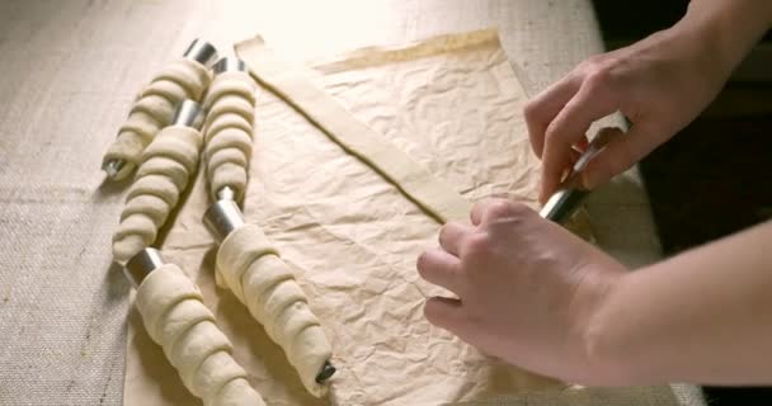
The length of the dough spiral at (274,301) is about 10 centimeters.
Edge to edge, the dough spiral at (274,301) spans 3 centimeters.
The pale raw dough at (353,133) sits 74 centimeters from the camera.
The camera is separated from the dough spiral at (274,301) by 61 centimeters.
